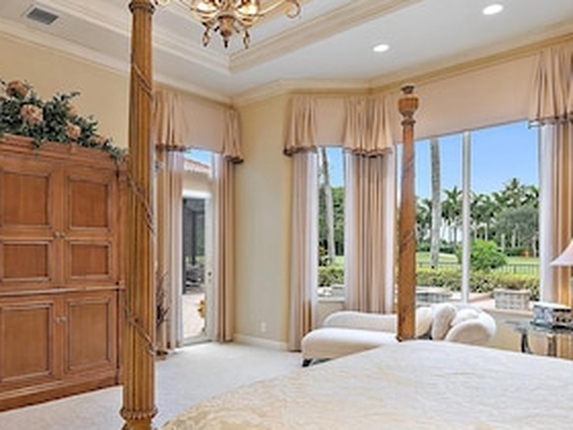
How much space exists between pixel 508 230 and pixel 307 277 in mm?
2174

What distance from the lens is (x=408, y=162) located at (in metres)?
3.45

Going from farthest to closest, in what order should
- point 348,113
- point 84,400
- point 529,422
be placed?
point 348,113, point 84,400, point 529,422

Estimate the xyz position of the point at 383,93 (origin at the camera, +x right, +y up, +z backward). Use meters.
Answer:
(1.05, 1.38, -6.16)

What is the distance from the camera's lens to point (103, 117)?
5.07 m

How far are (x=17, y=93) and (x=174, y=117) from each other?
210 centimetres

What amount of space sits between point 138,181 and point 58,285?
8.66 feet

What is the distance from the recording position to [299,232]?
608cm

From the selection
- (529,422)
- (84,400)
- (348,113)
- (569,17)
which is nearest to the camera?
(529,422)

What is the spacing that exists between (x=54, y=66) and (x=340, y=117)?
3258mm

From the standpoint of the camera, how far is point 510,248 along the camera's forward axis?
5494 mm

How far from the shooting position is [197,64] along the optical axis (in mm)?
5466

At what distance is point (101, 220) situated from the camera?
4157 mm

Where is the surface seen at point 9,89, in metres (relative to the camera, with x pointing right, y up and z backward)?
(-2.21, 0.98, -3.70)

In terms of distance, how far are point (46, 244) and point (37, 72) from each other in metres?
1.81

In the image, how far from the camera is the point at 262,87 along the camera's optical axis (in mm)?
6284

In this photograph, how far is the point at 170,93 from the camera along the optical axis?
5.71 metres

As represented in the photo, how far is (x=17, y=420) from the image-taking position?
3.14 metres

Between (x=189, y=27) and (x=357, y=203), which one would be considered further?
(x=357, y=203)

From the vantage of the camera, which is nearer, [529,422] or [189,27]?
[529,422]

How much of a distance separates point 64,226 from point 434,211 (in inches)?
164

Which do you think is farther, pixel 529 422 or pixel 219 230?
pixel 219 230

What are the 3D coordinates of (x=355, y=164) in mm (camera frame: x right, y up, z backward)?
(749, 568, -6241)
